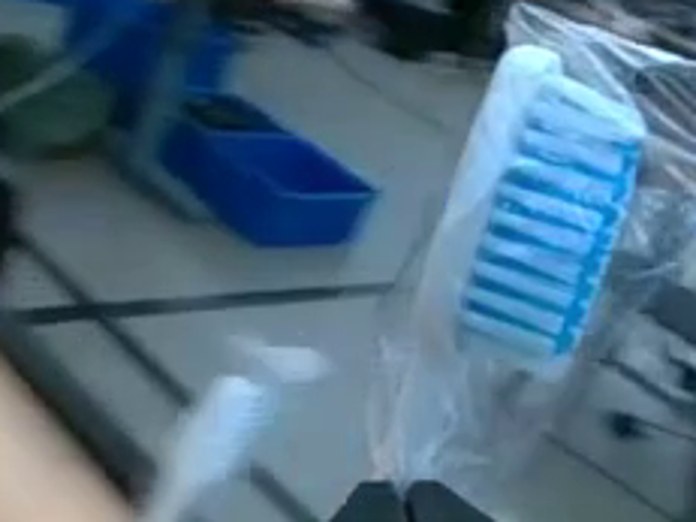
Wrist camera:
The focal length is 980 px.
Q1. From where the camera stands, is the surface at (97, 517) or the surface at (233, 408) closer?
A) the surface at (97, 517)
B) the surface at (233, 408)
A1. B

Q2. The surface at (100, 303) and the surface at (43, 122): which of them is farther from the lens?
A) the surface at (100, 303)
B) the surface at (43, 122)
A2. B

Q3. The surface at (149, 333) vs the surface at (10, 423): is the first one farther from the camera?
A) Yes
B) No
A3. A

